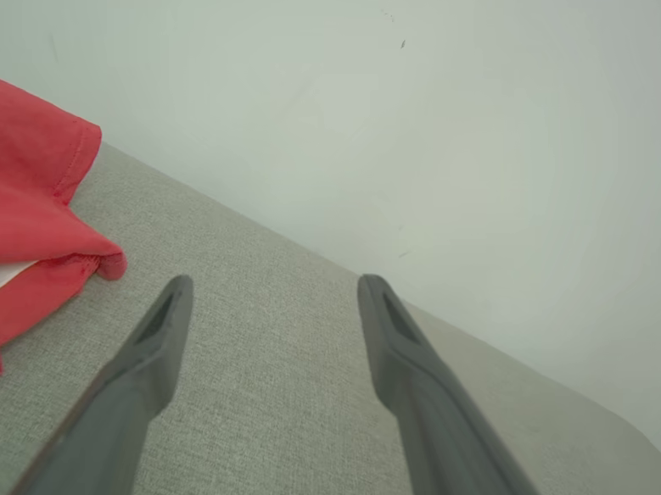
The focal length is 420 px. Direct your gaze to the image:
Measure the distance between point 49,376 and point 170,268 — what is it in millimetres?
129

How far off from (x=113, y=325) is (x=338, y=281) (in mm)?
269

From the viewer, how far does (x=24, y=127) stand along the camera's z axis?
226 millimetres

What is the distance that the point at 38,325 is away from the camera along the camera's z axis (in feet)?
0.66

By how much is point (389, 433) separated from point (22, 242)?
0.856ft

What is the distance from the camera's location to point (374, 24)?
54.5 centimetres

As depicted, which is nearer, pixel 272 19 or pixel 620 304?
pixel 272 19

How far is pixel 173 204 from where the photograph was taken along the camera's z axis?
386 mm

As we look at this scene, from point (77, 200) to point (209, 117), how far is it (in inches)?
12.03

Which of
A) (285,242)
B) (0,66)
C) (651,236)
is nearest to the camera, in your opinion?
(285,242)

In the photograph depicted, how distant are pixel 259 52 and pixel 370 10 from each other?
0.487ft

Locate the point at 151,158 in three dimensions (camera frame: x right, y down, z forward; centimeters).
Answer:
(-26.7, -13.5, 58.8)

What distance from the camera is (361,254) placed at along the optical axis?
26.88 inches

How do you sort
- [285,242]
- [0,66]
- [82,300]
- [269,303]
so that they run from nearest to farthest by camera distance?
[82,300] < [269,303] < [285,242] < [0,66]

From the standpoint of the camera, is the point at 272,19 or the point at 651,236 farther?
the point at 651,236

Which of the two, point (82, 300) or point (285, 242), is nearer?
point (82, 300)

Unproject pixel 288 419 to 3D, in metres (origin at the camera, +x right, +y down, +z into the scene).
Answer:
(-0.026, 0.107, 0.248)

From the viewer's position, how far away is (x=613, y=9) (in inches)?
22.28

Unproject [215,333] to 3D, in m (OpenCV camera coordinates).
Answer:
(-0.078, 0.059, 0.270)

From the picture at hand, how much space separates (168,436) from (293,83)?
1.606 ft

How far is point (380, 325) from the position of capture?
88mm

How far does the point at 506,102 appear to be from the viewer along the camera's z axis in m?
0.60

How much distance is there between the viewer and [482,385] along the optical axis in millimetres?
439
